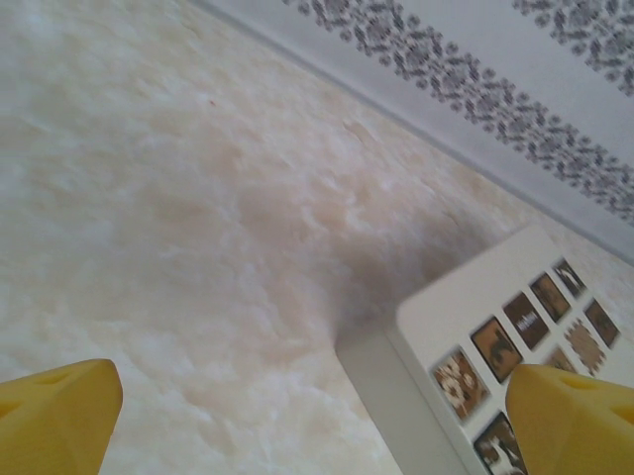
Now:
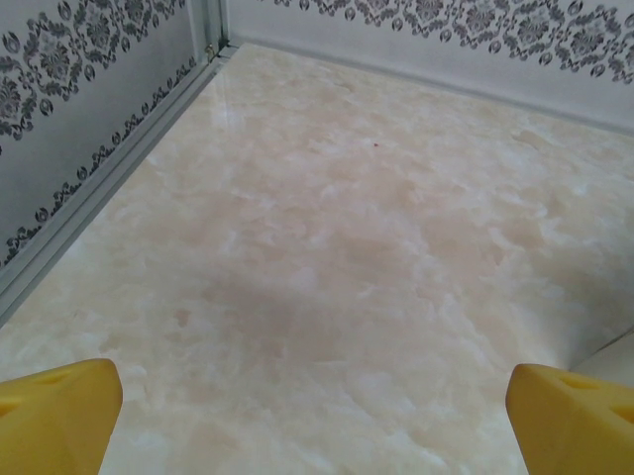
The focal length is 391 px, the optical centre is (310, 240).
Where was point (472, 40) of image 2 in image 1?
[327, 21]
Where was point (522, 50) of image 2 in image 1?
[368, 47]
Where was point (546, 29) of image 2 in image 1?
[389, 33]
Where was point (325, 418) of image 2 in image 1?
hidden
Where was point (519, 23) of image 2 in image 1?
[369, 20]
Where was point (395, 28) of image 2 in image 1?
out of view
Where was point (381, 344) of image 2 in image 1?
[172, 307]
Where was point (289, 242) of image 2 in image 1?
[90, 190]
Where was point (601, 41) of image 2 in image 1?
[428, 59]
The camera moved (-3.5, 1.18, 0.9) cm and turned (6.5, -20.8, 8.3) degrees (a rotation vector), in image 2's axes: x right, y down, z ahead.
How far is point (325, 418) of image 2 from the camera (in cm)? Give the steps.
In image 1: hidden, so can't triangulate
Depth by eye: about 24.2 cm
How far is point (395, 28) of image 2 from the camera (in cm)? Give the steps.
In image 1: out of view, so can't triangulate
Depth by eye: about 47.9 cm
